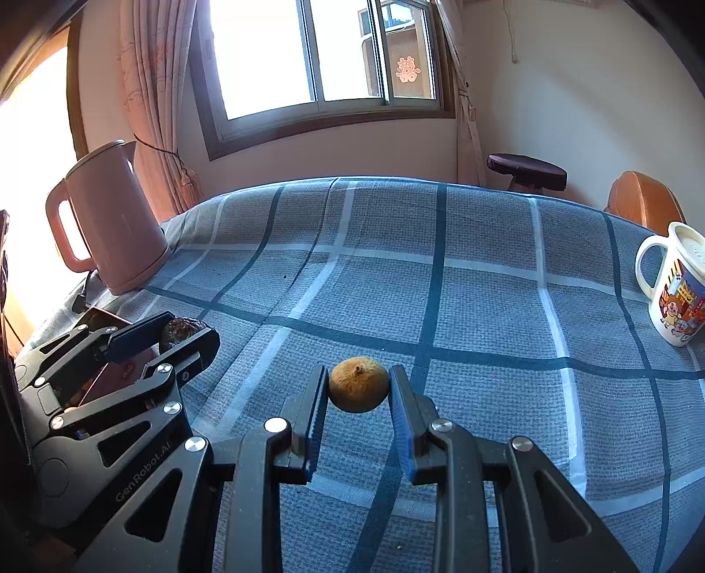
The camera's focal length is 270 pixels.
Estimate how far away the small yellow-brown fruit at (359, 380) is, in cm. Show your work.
True size ≈ 2.4 cm
Endpoints: (359, 356), (359, 413)
Apparent size = 413 - 356 = 57 px
Distance from the camera = focal length * true size / apparent size = 270 * 2.4 / 57 = 11.4 cm
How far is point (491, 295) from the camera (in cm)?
21.2
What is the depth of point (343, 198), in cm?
29.6
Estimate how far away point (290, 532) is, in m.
0.096
